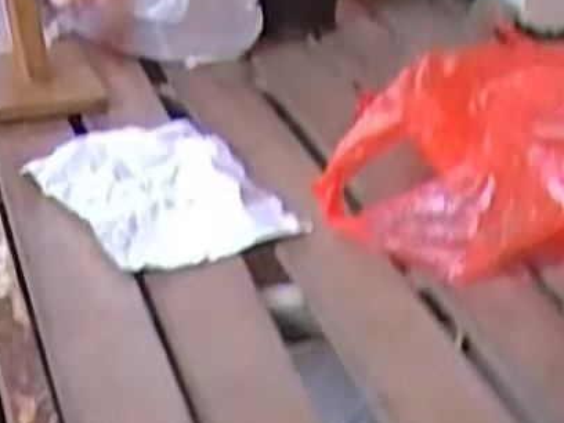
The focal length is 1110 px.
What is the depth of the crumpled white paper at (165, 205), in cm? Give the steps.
Edges: (24, 166), (306, 230)
Physical size ≈ 18.3 cm
Apparent size = √((306 − 24)² + (230 − 166)²) = 289 px
Distance from the camera = focal length × physical size / apparent size = 1110 × 18.3 / 289 = 70.3 cm
